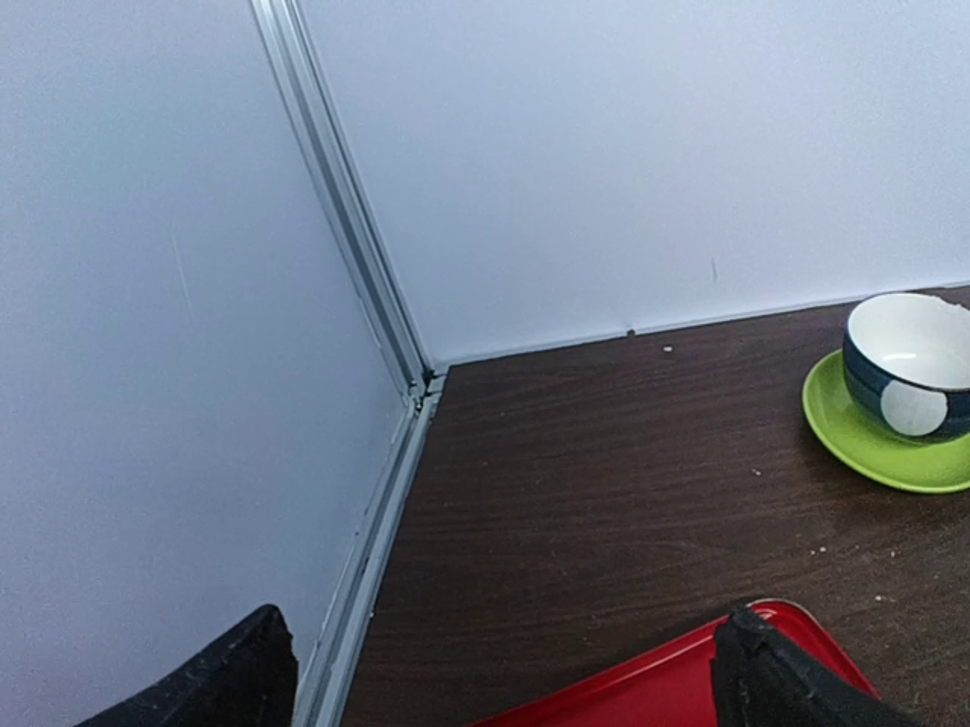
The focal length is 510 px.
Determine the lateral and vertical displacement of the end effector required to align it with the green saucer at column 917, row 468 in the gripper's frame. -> Right 24.6 cm, down 5.6 cm.
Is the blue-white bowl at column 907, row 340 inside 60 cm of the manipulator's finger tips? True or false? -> True.
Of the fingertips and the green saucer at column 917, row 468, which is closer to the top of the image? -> The green saucer at column 917, row 468.
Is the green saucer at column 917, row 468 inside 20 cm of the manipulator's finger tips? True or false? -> False.
